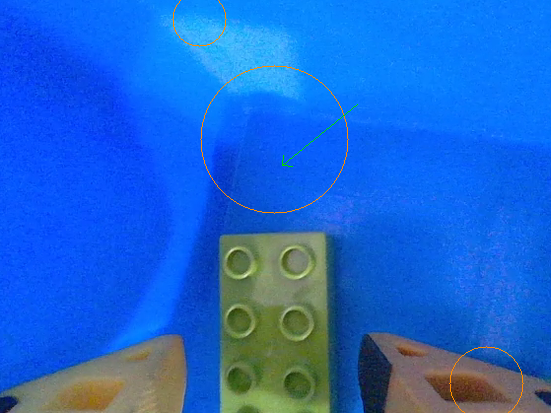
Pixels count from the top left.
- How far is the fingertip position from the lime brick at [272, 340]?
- approx. 0.013 m
